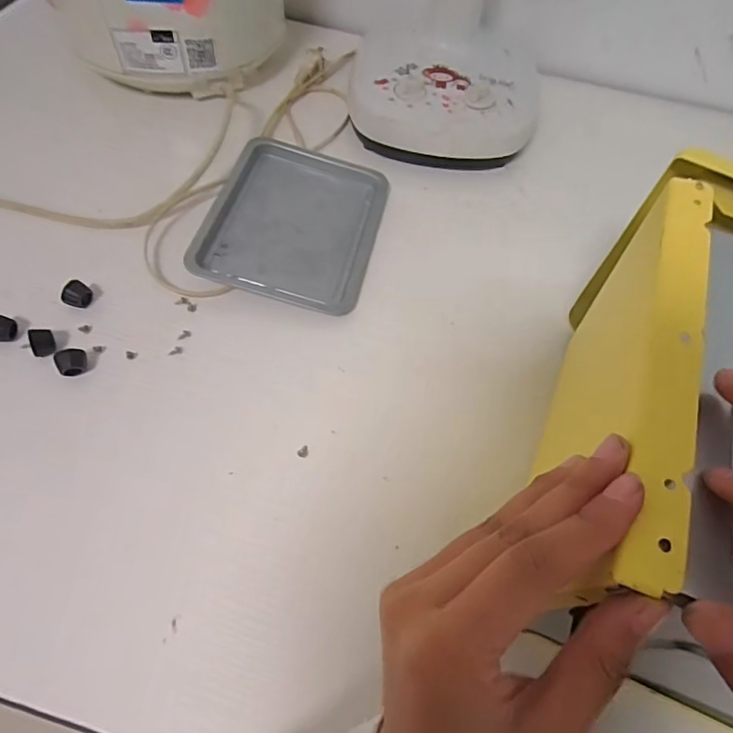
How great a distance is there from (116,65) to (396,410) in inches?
16.54

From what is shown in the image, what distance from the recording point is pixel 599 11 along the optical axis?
1.752ft

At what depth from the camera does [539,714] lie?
14.7 centimetres

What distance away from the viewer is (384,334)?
14.66 inches

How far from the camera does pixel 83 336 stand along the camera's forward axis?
13.88 inches

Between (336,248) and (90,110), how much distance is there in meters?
0.32

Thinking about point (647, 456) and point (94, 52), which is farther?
point (94, 52)

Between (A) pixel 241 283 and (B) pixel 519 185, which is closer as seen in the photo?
(A) pixel 241 283

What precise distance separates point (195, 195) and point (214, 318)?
0.415 feet

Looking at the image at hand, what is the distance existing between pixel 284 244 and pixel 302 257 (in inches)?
0.76

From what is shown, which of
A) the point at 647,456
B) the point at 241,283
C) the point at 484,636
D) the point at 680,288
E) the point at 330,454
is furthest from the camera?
the point at 241,283

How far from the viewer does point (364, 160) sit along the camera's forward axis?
1.523 ft

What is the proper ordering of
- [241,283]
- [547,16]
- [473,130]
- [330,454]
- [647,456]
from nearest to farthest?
[647,456] → [330,454] → [241,283] → [473,130] → [547,16]

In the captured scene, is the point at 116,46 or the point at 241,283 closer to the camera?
the point at 241,283

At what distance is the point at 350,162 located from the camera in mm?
459

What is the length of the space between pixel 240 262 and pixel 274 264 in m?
0.03

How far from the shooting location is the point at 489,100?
458 millimetres

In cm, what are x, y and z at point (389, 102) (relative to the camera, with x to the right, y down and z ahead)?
(2.1, -24.2, 45.0)

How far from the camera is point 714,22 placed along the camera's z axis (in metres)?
0.51

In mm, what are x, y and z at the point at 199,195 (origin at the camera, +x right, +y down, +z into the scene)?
(-144, -147, 424)

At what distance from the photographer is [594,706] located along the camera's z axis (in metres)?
0.14

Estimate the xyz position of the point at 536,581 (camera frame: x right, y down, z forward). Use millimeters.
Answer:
(49, 62, 142)

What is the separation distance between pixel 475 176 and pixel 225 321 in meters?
0.28
